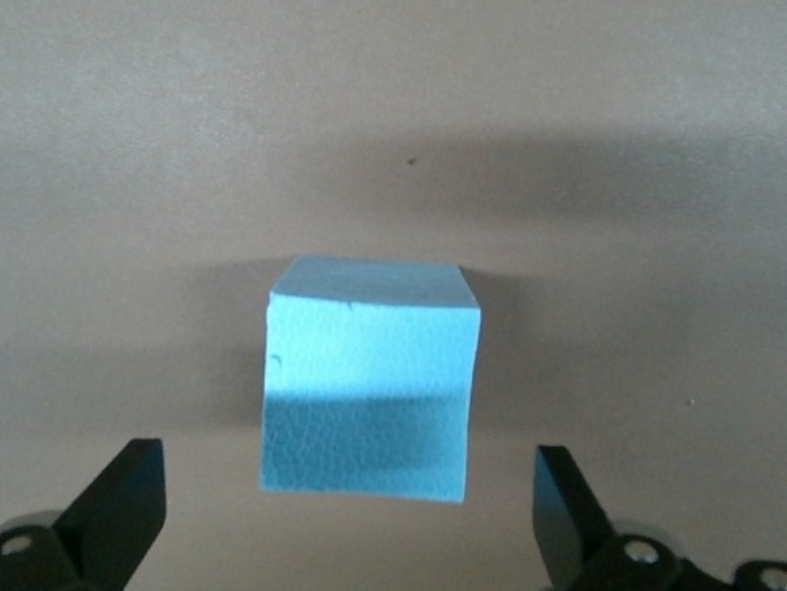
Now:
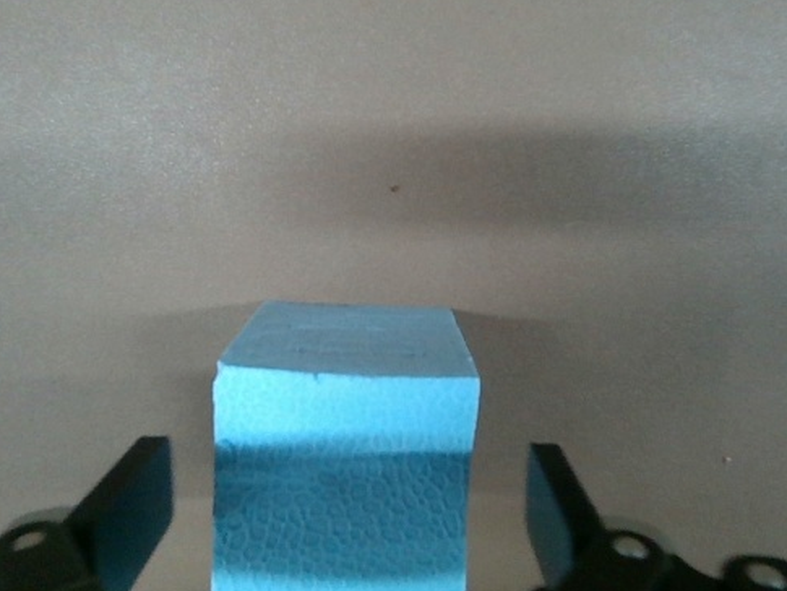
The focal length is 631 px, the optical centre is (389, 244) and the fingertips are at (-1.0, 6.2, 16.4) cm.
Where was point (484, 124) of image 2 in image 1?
[490, 107]
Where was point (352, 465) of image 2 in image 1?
[377, 377]
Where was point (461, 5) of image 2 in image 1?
[471, 6]
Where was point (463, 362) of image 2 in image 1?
[467, 299]
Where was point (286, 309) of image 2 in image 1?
[319, 261]
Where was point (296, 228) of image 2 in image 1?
[326, 194]
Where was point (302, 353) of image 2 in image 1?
[336, 290]
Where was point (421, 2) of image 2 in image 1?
[437, 2]
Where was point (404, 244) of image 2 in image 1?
[419, 210]
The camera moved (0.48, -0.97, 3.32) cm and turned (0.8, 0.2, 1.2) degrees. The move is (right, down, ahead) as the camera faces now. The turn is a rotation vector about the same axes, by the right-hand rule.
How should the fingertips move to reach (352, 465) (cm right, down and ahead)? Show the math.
Match in image 1: (377, 377)
Lens distortion: small
With the camera's turn undone = (377, 377) rotated by (-0.8, -0.2, -1.2) degrees = (378, 386)
Parallax in y = 386 − 465 = -79 px
Pixels from centre = 386 − 244 = 142 px
Depth = (focal length × move down − pixels from centre × move ahead) / parallax = (631 × (-0.97) − 142 × 3.32) / (-79) = (-612.07 − 471.44) / (-79) = -1083.51 / (-79) = 13.7 cm
Right of the camera = (x − centre x) × depth / focal length = (352 − 389) × 13.7 / 631 = -0.8 cm
Down from the camera = (y − centre y) × depth / focal length = (465 − 244) × 13.7 / 631 = 4.8 cm
From the fingertips = (right, down, depth) − fingertips = (-0.8, 4.8, 13.7) − (-1.0, 6.2, 16.4) = (0.2, -1.4, -2.7) cm
Between the fingers? maybe
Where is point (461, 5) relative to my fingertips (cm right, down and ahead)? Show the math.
Match in image 1: (471, 6)
Lens distortion: small
With the camera's turn undone = (471, 6) rotated by (-0.8, -0.2, -1.2) degrees = (463, 14)
Parallax in y = 14 − 5 = 9 px, too small to triangulate
Depth ≈ 18.5 cm
Right of the camera = (x − centre x) × depth / focal length = (461 − 389) × 18.5 / 631 = 2.1 cm
Down from the camera = (y − centre y) × depth / focal length = (5 − 244) × 18.5 / 631 = -7.0 cm
From the fingertips = (right, down, depth) − fingertips = (2.1, -7.0, 18.5) − (-1.0, 6.2, 16.4) = (3.1, -13.2, 2.1) cm
Between the fingers? no
